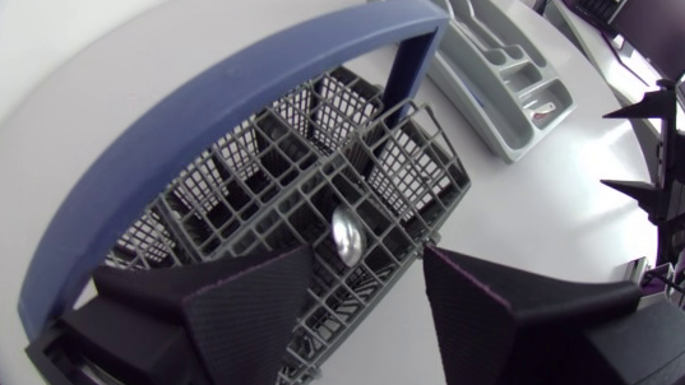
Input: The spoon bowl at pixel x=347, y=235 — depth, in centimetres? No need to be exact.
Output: 14
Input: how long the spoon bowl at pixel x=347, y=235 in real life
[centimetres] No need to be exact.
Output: 3
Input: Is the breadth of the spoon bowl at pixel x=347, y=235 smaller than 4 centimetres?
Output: yes
